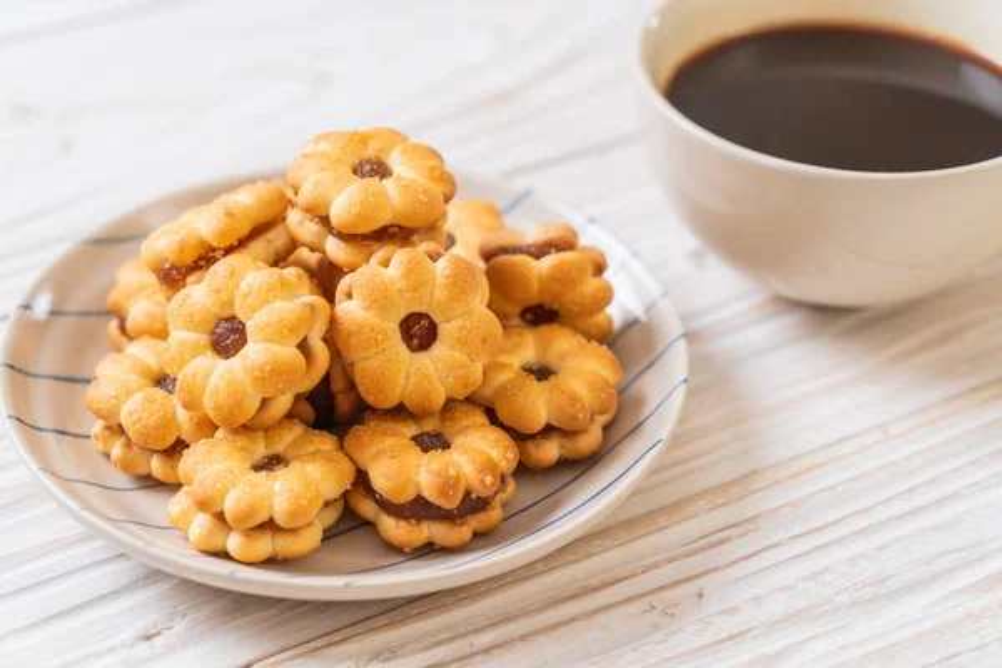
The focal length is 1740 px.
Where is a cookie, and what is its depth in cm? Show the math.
Location: (261, 491)
Endpoints: (167, 513), (354, 470)
Apparent span = sqrt((354 - 167)^2 + (513 - 470)^2) = 192 px
Actual span: about 4.2 cm
Depth = focal length * actual span / apparent span = 1740 * 4.2 / 192 = 38.1 cm
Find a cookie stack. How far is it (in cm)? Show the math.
Location: (351, 354)
Endpoints: (91, 389), (612, 324)
Apparent span = sqrt((612 - 91)^2 + (389 - 324)^2) = 525 px
Actual span: about 12.0 cm
Depth = focal length * actual span / apparent span = 1740 * 12.0 / 525 = 39.8 cm
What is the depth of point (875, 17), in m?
0.489
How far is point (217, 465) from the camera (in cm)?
38.2
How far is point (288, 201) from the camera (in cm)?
41.9
